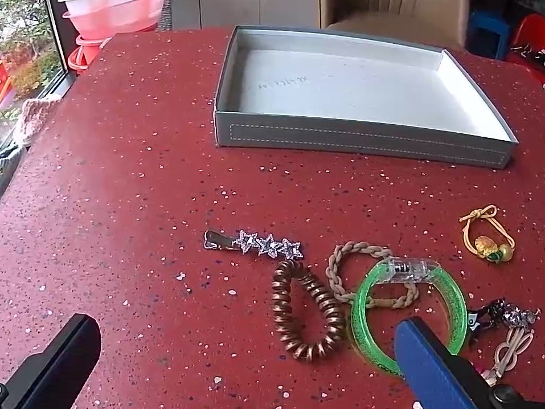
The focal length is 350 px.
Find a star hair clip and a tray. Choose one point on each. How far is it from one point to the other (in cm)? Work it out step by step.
Star hair clip: at (246, 241), depth: about 22.2 cm
Tray: at (315, 90), depth: about 35.1 cm
Difference across the image: about 16.7 cm
Depth difference = 35.1 - 22.2 = 12.9 cm
Distance = sqrt(difference across the image^2 + depth difference^2) = sqrt(16.7^2 + 12.9^2) = 21.1 cm
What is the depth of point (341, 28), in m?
0.809
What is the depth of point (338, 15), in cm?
87.1
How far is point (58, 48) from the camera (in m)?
1.101
